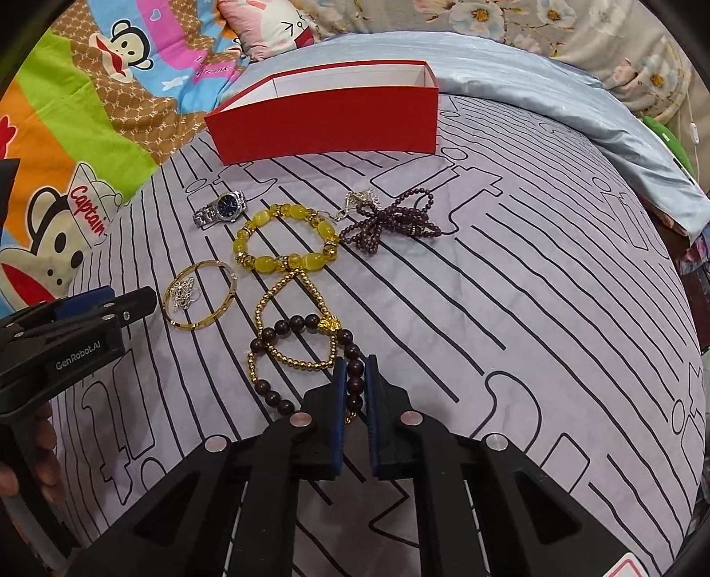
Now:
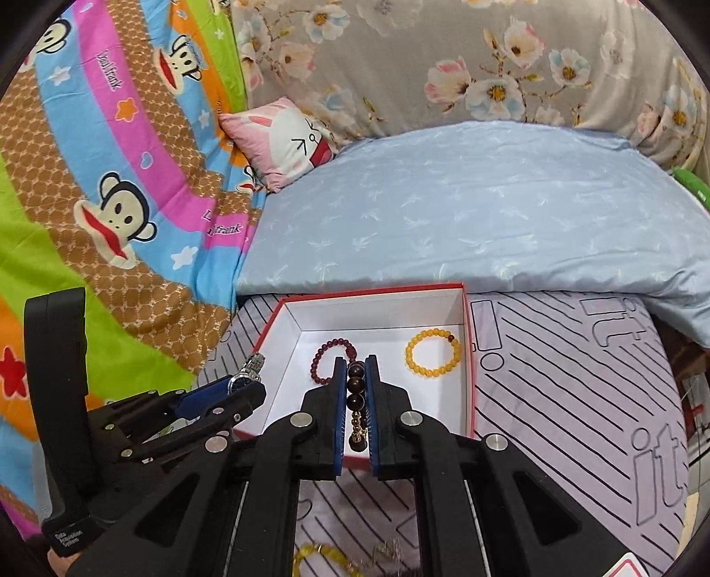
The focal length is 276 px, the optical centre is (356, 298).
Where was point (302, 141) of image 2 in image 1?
[290, 25]
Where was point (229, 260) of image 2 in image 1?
[215, 85]
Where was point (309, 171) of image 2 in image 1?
[292, 49]
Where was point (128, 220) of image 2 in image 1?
[130, 53]
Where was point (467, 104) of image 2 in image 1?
[450, 18]
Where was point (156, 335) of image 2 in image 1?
[137, 134]
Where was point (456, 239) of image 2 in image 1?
hidden
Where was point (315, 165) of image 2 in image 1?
[298, 46]
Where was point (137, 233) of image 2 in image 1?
[136, 63]
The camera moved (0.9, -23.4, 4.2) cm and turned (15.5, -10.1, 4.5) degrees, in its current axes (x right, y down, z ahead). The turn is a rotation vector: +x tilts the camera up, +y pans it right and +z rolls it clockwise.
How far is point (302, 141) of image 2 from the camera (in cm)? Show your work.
In image 1: (290, 25)
Lens distortion: too large to triangulate
Depth ≈ 84.5 cm
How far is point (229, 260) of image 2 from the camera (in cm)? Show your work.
In image 1: (215, 85)
Lens distortion: too large to triangulate
Depth ≈ 51.2 cm
